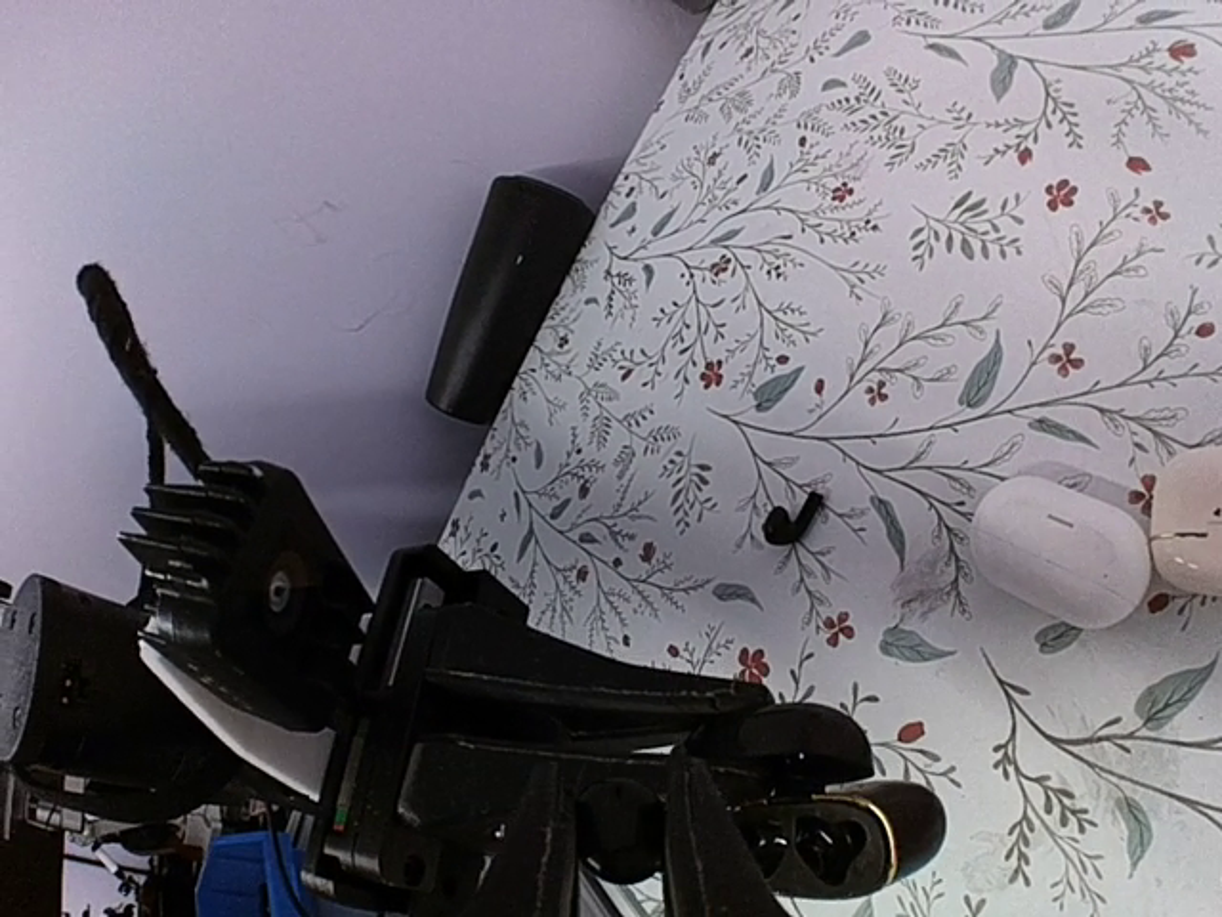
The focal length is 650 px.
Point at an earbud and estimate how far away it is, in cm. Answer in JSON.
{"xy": [783, 530], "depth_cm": 27.8}
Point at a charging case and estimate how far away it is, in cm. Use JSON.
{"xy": [1058, 549], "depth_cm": 16.8}
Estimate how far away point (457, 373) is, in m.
0.543
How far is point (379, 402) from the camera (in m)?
0.583
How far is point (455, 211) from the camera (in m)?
0.558
